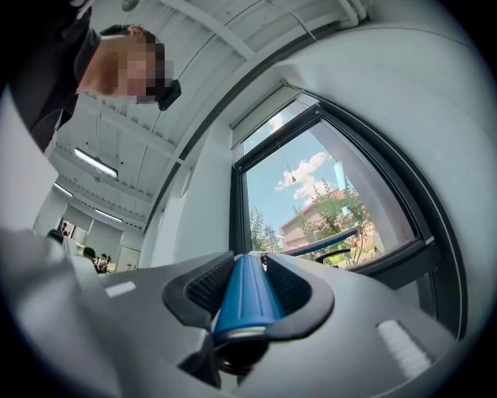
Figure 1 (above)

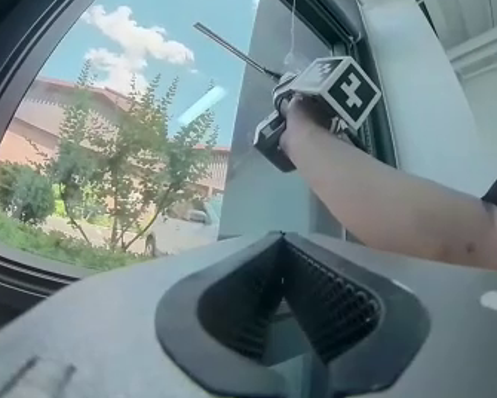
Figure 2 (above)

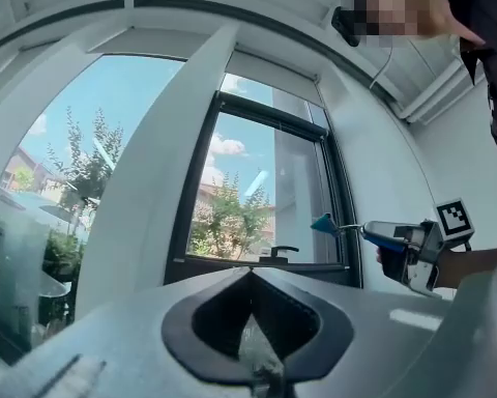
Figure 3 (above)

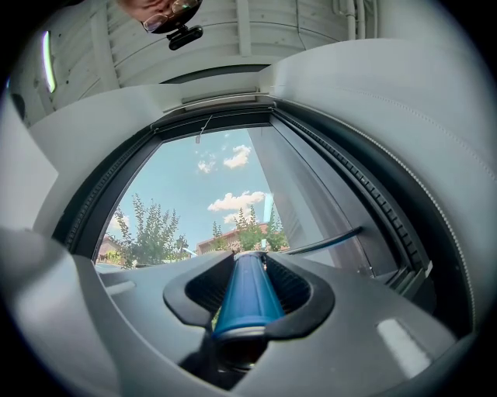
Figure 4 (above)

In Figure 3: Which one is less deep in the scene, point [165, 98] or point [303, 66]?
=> Point [165, 98].
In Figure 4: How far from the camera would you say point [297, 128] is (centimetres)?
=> ~34.1 centimetres.
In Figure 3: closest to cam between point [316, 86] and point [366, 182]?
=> Point [366, 182].
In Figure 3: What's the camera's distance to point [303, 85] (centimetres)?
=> ~101.0 centimetres.
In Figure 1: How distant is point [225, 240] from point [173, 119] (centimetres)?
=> ~182.7 centimetres.
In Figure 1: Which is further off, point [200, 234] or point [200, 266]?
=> Point [200, 234].
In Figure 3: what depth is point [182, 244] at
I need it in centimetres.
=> ~44.9 centimetres.
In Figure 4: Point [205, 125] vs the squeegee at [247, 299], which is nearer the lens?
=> The squeegee at [247, 299].
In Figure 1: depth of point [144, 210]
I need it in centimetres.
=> ~289.8 centimetres.
